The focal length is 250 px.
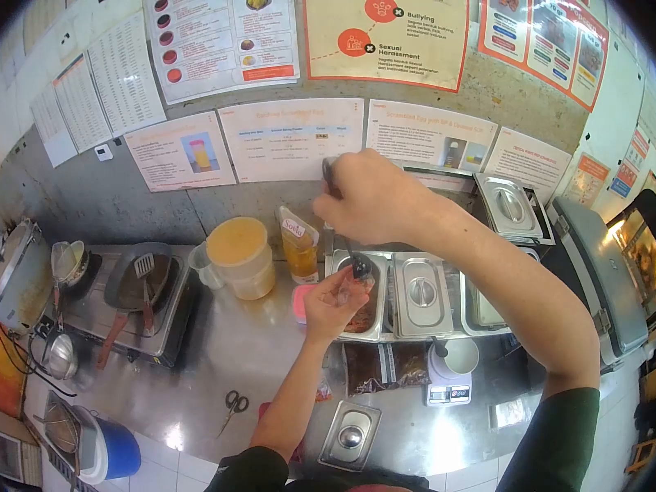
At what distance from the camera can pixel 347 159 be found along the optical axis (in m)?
0.196

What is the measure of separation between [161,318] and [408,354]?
2.194ft

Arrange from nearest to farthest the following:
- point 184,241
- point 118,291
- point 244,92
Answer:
point 244,92
point 118,291
point 184,241

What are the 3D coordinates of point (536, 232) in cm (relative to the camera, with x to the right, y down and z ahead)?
(48.8, -3.9, 43.9)

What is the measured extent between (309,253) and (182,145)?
441mm

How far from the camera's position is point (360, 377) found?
0.562 m

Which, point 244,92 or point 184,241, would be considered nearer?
point 244,92

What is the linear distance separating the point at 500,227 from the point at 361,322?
363 mm

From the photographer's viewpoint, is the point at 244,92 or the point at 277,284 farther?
the point at 277,284

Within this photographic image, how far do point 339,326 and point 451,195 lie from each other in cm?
46.7

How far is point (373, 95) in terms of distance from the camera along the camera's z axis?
41.9cm

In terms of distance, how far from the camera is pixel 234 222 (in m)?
0.630

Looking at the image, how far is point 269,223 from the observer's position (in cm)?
69.7

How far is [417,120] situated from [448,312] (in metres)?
0.389

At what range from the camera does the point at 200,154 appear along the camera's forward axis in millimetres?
514

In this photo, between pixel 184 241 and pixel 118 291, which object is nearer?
pixel 118 291

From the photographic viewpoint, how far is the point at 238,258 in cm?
58.1

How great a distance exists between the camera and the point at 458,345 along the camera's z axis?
1.823ft

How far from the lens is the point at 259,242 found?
0.609 m

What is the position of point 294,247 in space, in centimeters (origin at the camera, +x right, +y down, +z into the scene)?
(-9.0, 0.5, 67.2)

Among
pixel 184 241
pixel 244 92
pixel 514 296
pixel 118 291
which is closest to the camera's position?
pixel 514 296

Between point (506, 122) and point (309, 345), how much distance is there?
1.967ft

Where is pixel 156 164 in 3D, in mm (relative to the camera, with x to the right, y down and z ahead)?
(-443, -221, 522)
